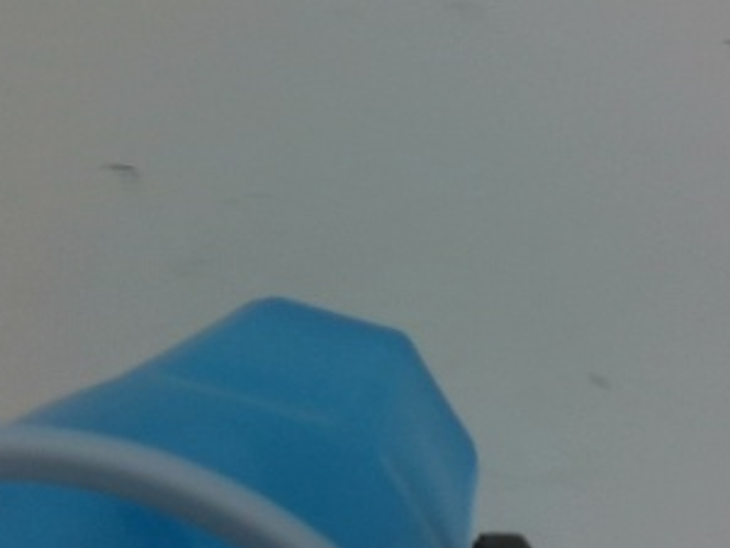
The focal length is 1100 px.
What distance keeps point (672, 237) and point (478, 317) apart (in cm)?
6.6

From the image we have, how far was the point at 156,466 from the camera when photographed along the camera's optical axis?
6.20 inches

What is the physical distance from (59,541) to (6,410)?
0.691 ft

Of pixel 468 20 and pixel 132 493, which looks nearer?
pixel 132 493

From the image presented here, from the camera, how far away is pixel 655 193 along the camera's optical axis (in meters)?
0.348

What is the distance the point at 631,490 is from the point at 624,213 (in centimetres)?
8.7

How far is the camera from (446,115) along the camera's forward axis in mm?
361

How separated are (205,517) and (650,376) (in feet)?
0.714

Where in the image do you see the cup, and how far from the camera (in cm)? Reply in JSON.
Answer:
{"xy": [271, 468], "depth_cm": 21.7}

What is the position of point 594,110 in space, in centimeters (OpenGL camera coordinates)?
(7.4, 5.2, -35.4)

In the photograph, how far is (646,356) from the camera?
0.342m

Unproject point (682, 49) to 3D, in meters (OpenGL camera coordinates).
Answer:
(0.101, 0.071, -0.352)

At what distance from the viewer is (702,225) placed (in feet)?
1.129

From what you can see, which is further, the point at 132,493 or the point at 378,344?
the point at 378,344

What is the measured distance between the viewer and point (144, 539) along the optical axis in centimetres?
17.5

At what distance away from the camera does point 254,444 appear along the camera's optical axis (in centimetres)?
22.3

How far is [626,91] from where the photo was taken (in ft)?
1.158
